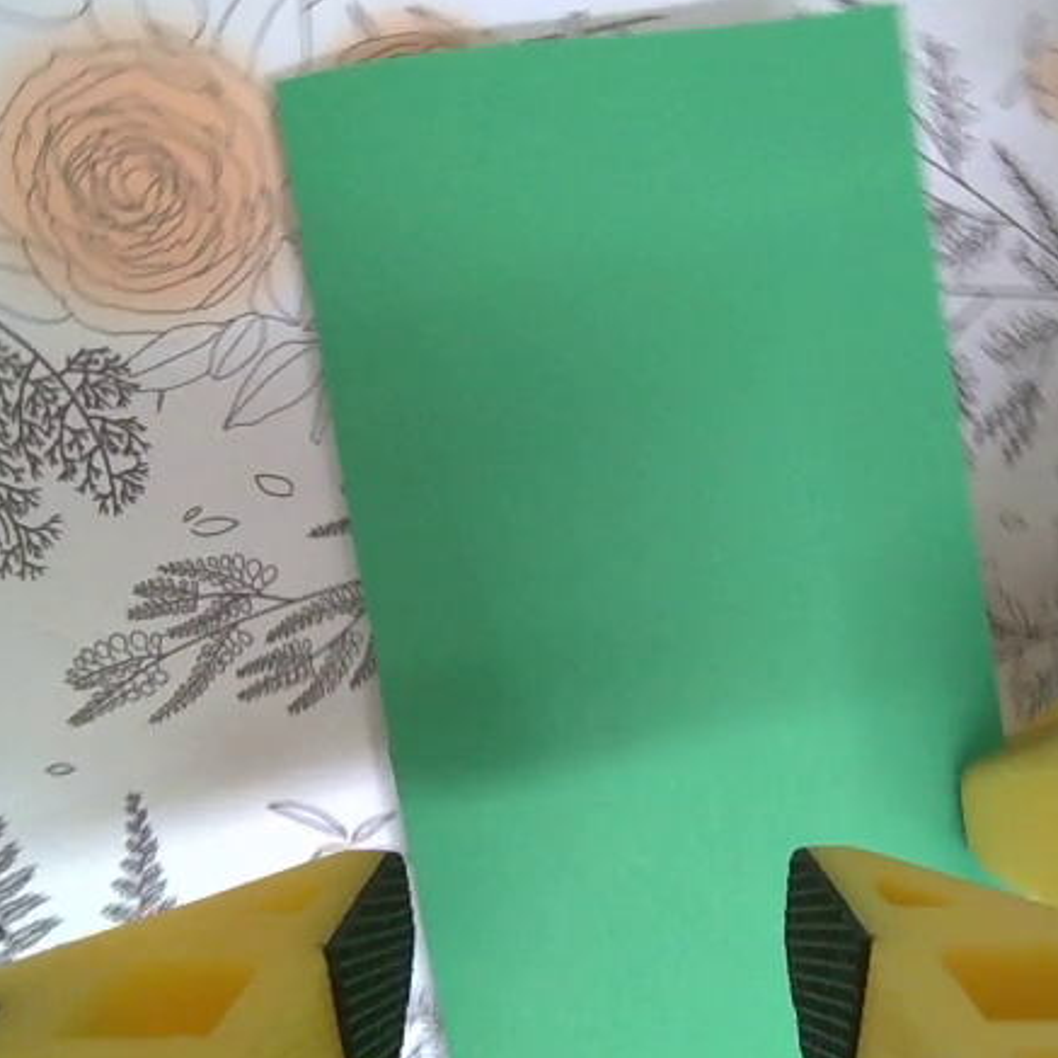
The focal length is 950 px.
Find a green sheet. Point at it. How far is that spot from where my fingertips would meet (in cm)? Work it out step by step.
Where the fingertips would meet: at (600, 889), depth ≈ 9.4 cm
Green sheet: at (625, 274), depth ≈ 15.0 cm
Ahead = object depth − fingertip depth = 15.0 − 9.4 = 5.6 cm
Right of the fingertips ≈ 0.5 cm
Down from the fingertips ≈ -7.7 cm
Straight-line distance = √(ahead² + right² + down²) = √(5.6² + 0.5² + (-7.7)²) = 9.5 cm
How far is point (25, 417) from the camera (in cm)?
12.9
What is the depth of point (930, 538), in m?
0.16
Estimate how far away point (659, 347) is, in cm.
15.1
